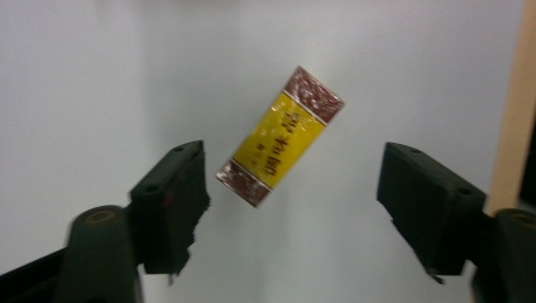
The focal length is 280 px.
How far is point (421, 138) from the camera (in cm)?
22.1
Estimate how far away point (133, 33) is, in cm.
23.7
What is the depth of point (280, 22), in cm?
21.7
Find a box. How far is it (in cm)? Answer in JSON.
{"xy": [278, 138], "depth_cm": 11.4}
